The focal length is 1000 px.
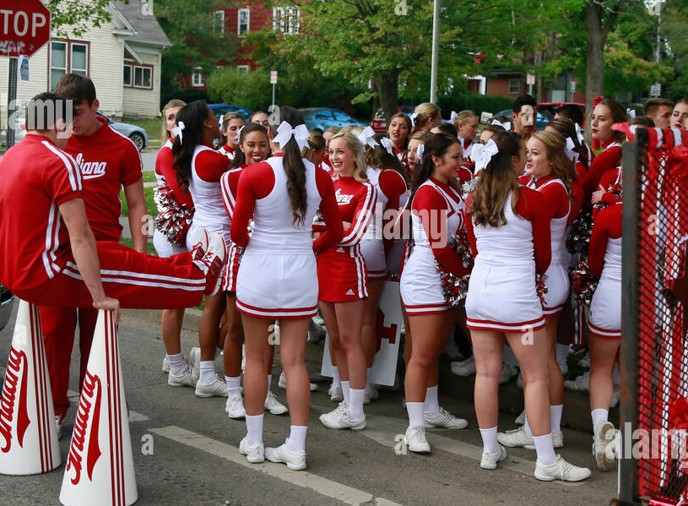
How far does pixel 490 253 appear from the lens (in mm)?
5389

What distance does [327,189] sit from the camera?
579cm

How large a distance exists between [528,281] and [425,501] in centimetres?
129

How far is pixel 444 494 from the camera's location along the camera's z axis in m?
5.22

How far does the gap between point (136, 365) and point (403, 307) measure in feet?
7.66

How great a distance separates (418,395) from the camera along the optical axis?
5997 millimetres

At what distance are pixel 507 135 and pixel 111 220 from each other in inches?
100

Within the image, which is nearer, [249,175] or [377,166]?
[249,175]

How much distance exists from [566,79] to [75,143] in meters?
60.1

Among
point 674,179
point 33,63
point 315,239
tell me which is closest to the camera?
point 674,179

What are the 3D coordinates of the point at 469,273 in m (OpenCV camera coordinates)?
(0.76, 0.12, 6.00)

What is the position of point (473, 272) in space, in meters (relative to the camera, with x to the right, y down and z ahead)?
(0.72, 0.11, 5.49)

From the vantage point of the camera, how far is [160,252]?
7467mm

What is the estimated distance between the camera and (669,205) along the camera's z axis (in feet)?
12.1

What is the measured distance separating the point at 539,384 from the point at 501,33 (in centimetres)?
2517

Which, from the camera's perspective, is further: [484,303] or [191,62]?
[191,62]

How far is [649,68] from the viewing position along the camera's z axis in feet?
141

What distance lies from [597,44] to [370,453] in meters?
30.6

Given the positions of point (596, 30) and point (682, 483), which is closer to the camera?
point (682, 483)

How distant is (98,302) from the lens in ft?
16.5

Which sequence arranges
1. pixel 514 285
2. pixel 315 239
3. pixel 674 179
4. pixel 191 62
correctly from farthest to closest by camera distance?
pixel 191 62 > pixel 315 239 > pixel 514 285 > pixel 674 179

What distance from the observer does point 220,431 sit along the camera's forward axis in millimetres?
6332

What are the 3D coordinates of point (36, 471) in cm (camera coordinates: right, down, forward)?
(-165, 118, 544)
